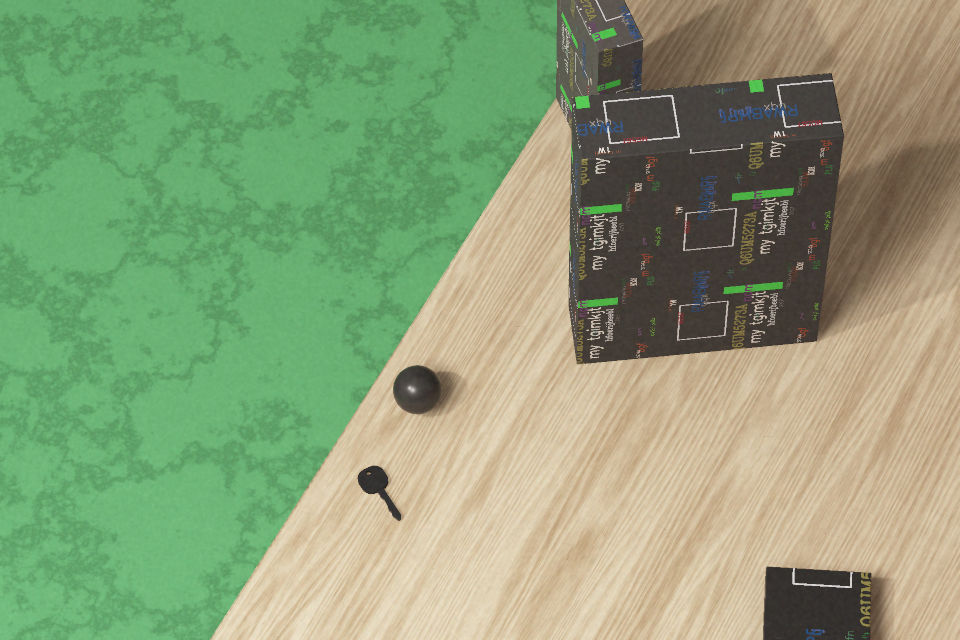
More than 4 meters between the camera and the ball near x=417, y=389? (yes/no)
Answer: no
Give an estimate of the distance between the ball near x=417, y=389 and the box near x=701, y=216.
Answer: around 0.28 meters
Given 1 meter, is the key near x=377, y=486 nearer the camera than that? (yes/no)
Answer: no
what depth is the box near x=701, y=216 at
Answer: around 2.71 meters
Find the distance between the surface at x=817, y=270 and the camera.
Answer: around 2.79 meters
What distance is there between the surface at x=729, y=329 and the key near x=377, y=486?
Answer: around 0.31 meters
what is distance of the surface at x=664, y=122 to the camera
Answer: around 2.64 meters
